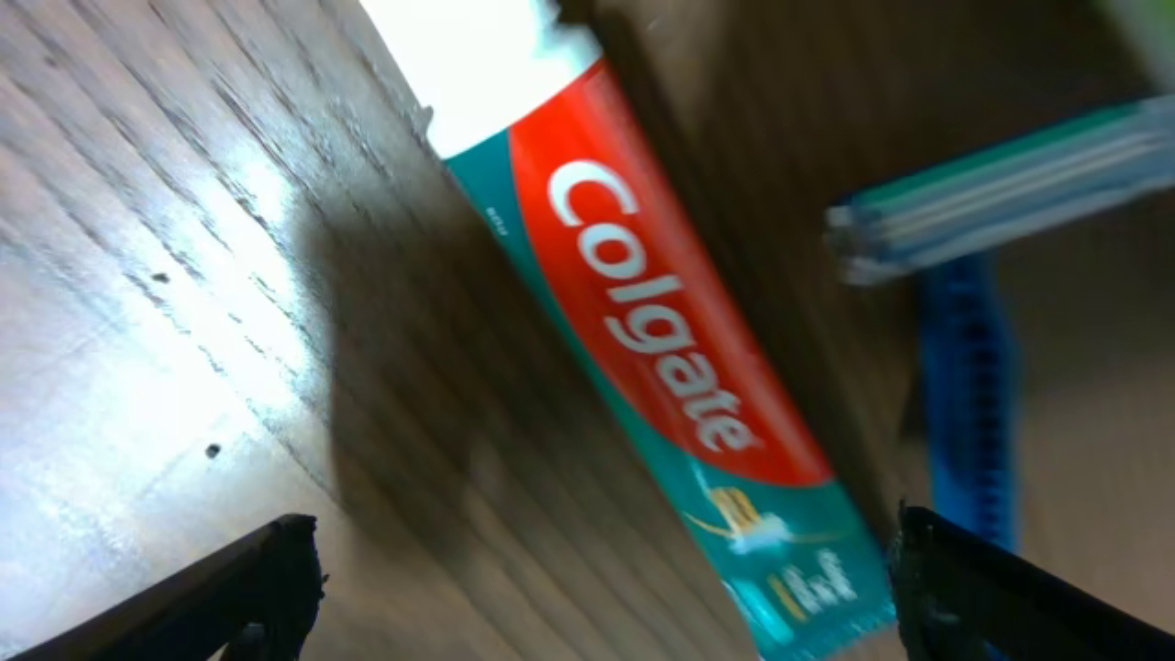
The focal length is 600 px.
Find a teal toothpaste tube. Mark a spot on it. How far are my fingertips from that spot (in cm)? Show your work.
Where the fingertips would meet: pixel (585, 542), depth ≈ 9.5 cm
Teal toothpaste tube: pixel (537, 138), depth ≈ 7.2 cm
Forward = object depth − fingertip depth = 7.2 − 9.5 = -2.3 cm
Right of the fingertips ≈ -0.6 cm
Down from the fingertips ≈ -5.7 cm
Total distance = √(forward² + right² + down²) = √((-2.3)² + (-0.6)² + (-5.7)²) = 6.2 cm
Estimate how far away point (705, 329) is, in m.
0.084
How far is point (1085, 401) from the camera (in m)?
0.109
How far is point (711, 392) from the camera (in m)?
0.088
